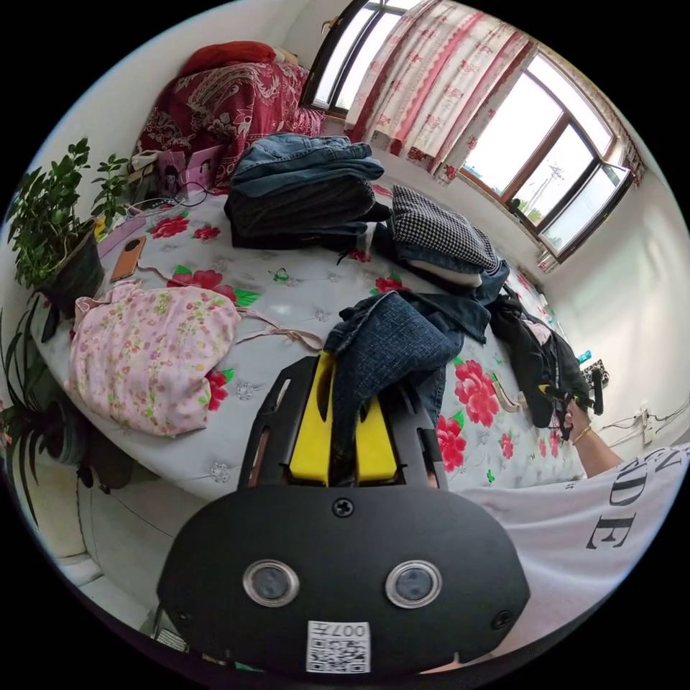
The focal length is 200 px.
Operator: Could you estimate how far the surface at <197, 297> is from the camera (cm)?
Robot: About 33 cm.
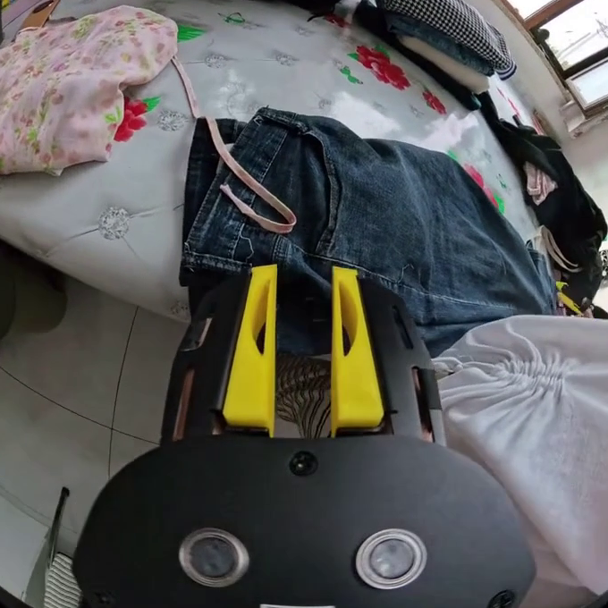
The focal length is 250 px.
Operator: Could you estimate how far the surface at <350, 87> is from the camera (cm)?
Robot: About 38 cm.
